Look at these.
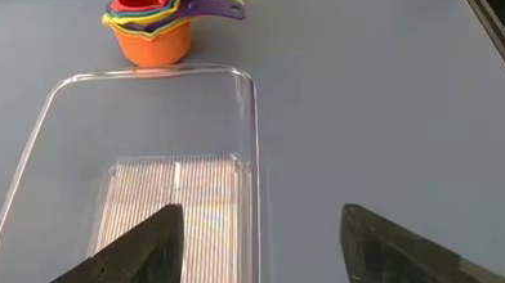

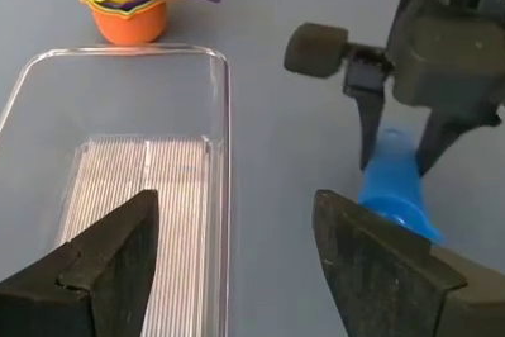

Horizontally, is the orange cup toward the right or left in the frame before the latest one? Left.
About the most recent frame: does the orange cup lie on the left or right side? Left.
